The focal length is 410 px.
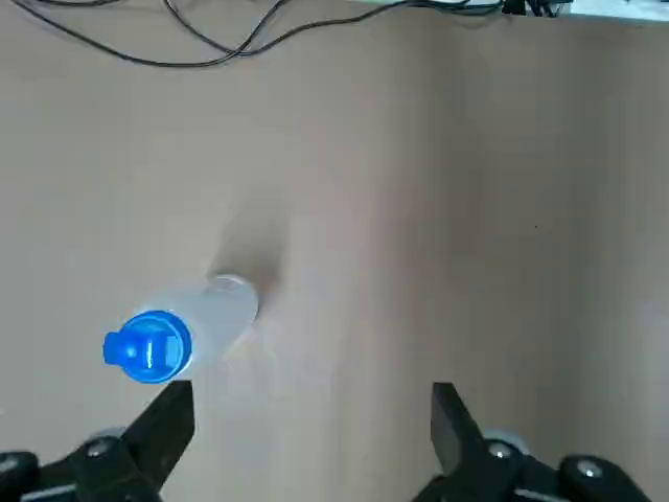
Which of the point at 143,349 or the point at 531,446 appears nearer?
the point at 143,349

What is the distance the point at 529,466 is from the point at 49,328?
677 mm

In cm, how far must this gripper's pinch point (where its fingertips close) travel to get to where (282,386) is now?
45.9

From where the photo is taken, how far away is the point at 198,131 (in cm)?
57.9

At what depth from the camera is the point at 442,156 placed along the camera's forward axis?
1.904 feet

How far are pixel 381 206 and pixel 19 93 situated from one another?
54.3cm

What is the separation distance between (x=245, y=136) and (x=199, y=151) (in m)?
0.069

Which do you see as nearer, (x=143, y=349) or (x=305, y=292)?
(x=143, y=349)

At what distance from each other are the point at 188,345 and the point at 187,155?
325 mm

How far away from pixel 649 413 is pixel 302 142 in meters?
0.640

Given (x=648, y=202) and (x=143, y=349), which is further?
(x=648, y=202)

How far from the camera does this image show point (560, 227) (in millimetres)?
582

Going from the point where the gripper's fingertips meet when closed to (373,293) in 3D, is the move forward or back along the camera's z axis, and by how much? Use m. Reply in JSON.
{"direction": "forward", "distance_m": 0.429}

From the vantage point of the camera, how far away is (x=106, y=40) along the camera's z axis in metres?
0.576

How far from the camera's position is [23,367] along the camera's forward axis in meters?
0.586

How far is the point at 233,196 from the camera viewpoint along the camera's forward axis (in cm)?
58.2

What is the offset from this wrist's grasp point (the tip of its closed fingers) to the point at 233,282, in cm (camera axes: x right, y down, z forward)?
(-13.3, -1.5, 40.5)

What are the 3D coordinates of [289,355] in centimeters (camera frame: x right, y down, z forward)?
(-6.8, 14.2, 58.7)

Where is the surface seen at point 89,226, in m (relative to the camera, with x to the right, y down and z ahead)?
(-0.357, -0.044, 0.582)

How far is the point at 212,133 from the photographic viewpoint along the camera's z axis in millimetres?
579

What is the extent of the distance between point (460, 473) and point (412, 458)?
569mm

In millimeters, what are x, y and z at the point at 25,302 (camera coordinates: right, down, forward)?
(-452, 67, 584)

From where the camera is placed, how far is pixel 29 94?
57.7cm

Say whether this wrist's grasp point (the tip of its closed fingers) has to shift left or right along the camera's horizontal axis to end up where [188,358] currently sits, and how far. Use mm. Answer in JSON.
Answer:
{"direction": "left", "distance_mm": 124}

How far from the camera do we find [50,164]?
0.579 meters
